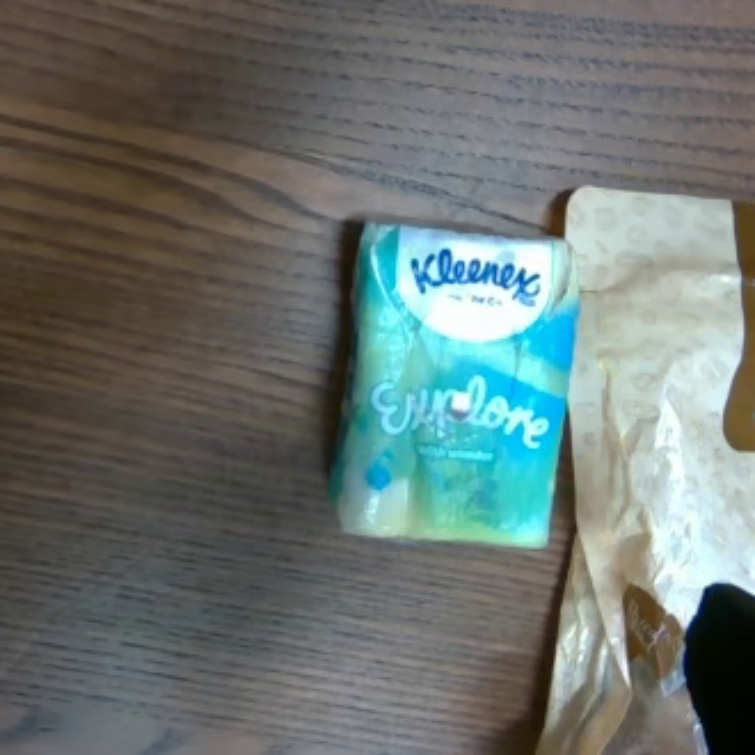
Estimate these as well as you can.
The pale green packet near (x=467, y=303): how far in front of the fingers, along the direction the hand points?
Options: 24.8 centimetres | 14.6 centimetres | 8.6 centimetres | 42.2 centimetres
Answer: 8.6 centimetres
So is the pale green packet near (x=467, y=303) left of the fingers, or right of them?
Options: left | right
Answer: right
